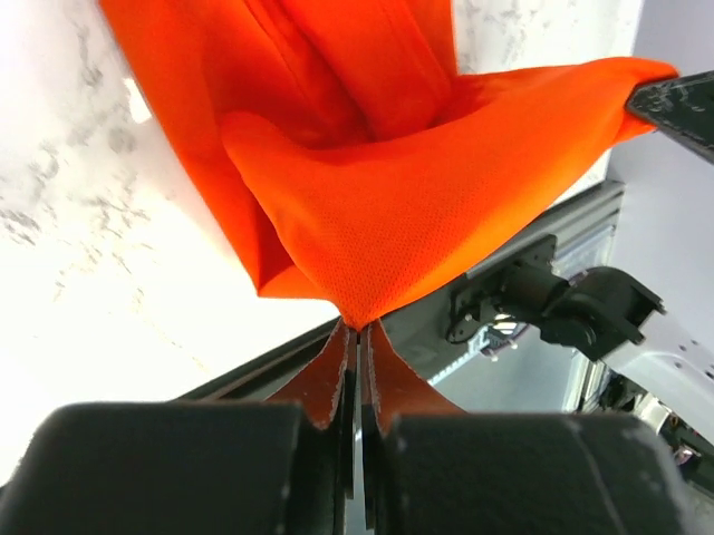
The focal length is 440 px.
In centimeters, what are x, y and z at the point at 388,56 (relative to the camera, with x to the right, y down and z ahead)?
(1.6, -13.4, 27.3)

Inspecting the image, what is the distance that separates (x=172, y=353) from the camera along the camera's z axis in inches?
11.01

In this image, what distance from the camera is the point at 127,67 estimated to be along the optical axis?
21.0 cm

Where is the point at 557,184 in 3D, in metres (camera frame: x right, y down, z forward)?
(0.084, -0.037, 0.189)

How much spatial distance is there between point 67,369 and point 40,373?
0.040 ft

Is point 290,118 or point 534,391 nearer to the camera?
point 290,118

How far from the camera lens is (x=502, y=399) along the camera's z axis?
66.0 cm

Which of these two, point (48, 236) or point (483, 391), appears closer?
point (48, 236)

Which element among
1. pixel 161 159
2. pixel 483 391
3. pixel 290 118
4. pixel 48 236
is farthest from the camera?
pixel 483 391

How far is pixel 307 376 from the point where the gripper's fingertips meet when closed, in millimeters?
58

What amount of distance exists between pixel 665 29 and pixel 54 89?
668 millimetres

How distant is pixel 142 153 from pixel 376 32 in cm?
15.3

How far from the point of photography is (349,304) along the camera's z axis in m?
0.130

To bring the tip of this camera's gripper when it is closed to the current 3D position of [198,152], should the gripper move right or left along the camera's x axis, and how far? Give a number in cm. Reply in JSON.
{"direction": "left", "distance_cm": 8.8}

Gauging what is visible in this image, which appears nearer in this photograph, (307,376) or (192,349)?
(307,376)

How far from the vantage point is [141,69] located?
0.208 meters

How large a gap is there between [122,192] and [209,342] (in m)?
0.115

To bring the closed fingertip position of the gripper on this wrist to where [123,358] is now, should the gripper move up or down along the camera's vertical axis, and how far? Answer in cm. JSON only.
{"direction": "down", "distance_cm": 3.5}

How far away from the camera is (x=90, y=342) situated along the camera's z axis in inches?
9.61

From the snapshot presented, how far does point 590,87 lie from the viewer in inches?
8.95

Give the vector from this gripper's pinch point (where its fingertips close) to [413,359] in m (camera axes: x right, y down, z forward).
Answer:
(0.054, 0.076, 0.308)

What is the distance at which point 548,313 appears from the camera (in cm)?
45.2

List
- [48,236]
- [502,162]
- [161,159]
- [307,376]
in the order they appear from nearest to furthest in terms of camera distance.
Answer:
[307,376]
[502,162]
[48,236]
[161,159]

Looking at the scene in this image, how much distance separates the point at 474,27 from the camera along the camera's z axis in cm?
35.0

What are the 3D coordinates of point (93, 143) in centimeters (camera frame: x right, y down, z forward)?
(-13.2, -6.2, 21.2)

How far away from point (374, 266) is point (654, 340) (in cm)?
37.7

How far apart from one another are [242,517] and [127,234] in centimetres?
24.2
